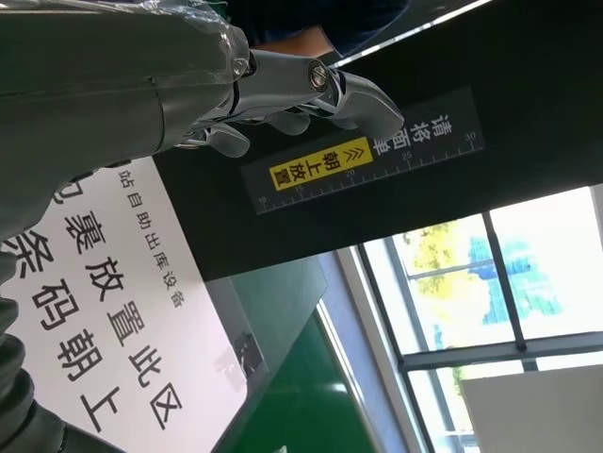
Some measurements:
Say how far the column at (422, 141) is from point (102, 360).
about 26.3 cm
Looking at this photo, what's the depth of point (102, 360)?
about 26.6 cm
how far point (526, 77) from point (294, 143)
about 16.0 cm
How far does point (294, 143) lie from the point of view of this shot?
about 31.5 cm
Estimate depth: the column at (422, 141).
about 28.3 cm
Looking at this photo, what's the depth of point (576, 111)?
about 24.8 cm
